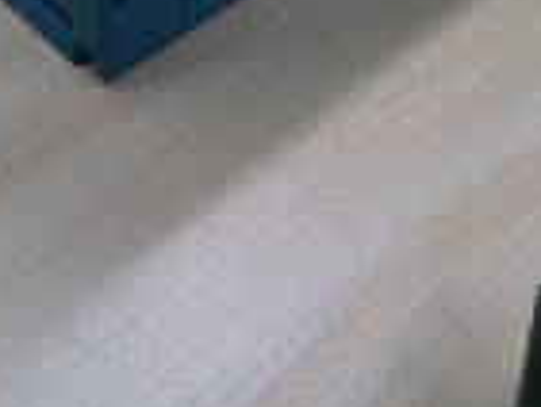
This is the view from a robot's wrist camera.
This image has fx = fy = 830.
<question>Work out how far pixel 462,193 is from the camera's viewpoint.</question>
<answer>~13.2 centimeters.</answer>
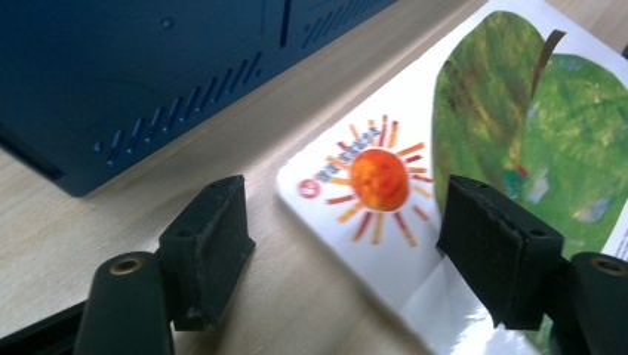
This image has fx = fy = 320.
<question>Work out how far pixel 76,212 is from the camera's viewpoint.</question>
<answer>~10.1 centimeters.</answer>
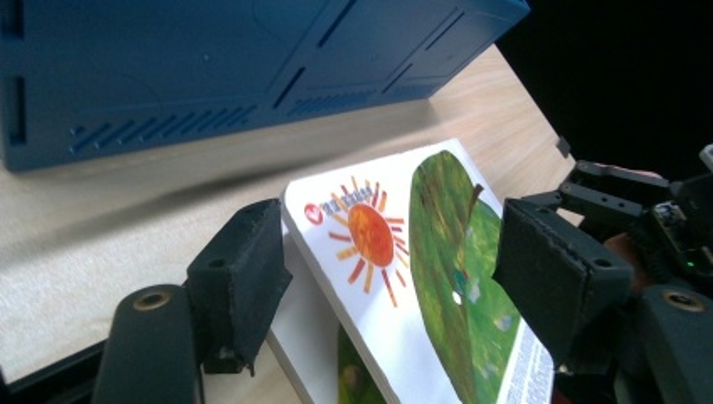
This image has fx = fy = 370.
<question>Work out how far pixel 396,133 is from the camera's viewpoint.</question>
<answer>~23.7 centimeters.</answer>
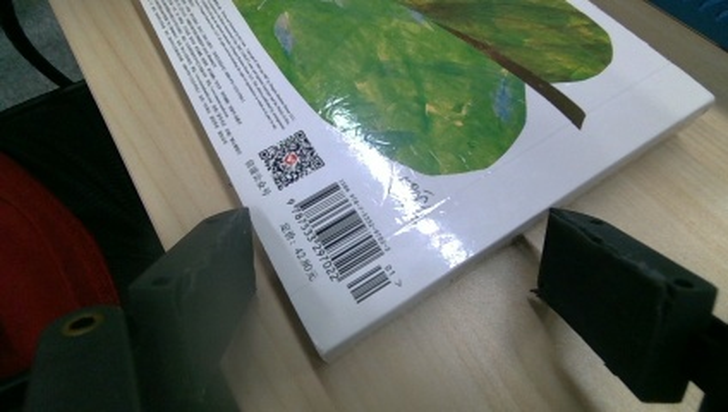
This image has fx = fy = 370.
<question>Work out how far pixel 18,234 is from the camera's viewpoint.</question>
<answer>~18.0 centimeters.</answer>
